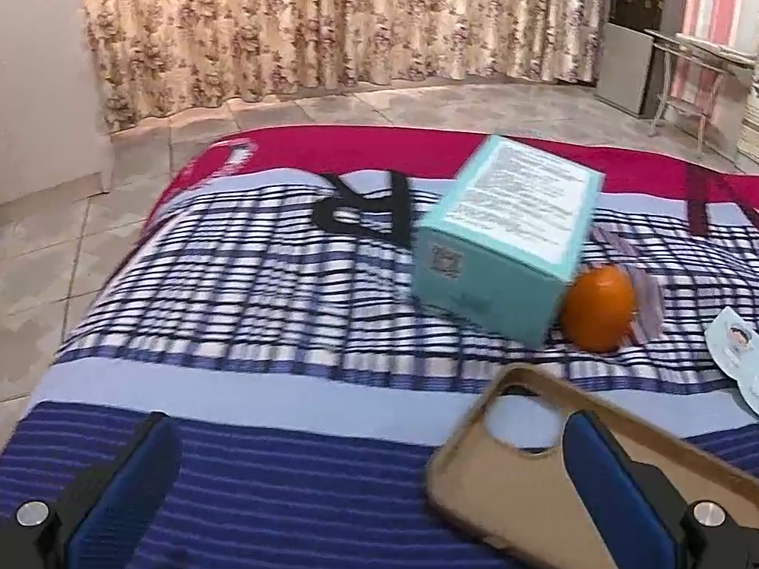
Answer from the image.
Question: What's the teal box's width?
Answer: 6.9 centimetres

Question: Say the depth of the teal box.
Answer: 19.1 centimetres

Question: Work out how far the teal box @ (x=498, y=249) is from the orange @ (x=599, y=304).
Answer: 5.8 centimetres

